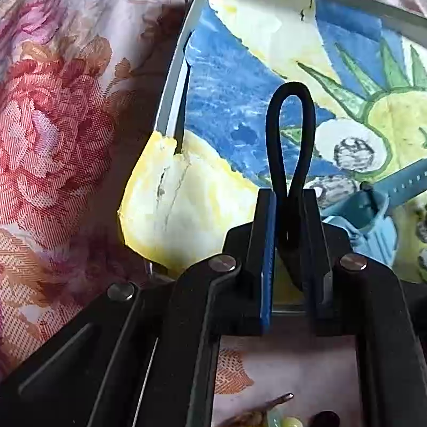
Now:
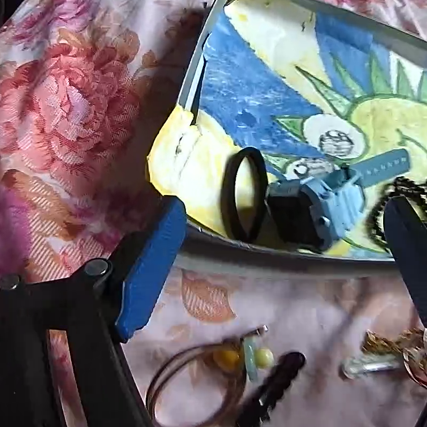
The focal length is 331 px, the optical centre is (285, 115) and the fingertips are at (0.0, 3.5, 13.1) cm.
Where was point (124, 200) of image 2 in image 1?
[103, 248]
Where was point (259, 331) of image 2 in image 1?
[283, 399]
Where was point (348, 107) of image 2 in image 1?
[363, 107]
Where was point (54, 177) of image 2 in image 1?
[23, 226]
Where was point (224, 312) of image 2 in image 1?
[239, 379]
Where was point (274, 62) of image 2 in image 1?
[272, 60]
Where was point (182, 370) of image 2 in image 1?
out of view
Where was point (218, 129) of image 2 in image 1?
[210, 152]
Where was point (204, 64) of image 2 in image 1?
[188, 70]
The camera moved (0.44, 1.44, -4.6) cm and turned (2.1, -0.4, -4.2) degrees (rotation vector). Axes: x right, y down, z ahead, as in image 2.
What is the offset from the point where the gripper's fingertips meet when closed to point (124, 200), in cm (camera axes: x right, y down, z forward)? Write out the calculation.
Same point in image 1: (103, 248)
Lens distortion: too large to triangulate
Depth by eye ≈ 19.1 cm
Right of the camera ≈ -10.5 cm
Down from the camera ≈ 5.5 cm
From the fingertips = (right, down, depth) - fingertips = (-10.5, 5.5, 19.1) - (0.0, 3.5, 13.1) = (-10.5, 2.0, 6.0) cm
Would the fingertips close on that exact spot? no
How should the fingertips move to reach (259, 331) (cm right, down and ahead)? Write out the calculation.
Same point in image 1: (283, 399)
Lens distortion: too large to triangulate
Depth by eye ≈ 14.6 cm
Right of the camera ≈ -1.4 cm
Down from the camera ≈ 11.3 cm
From the fingertips = (right, down, depth) - fingertips = (-1.4, 11.3, 14.6) - (0.0, 3.5, 13.1) = (-1.4, 7.8, 1.5) cm
Would the fingertips close on that exact spot? no
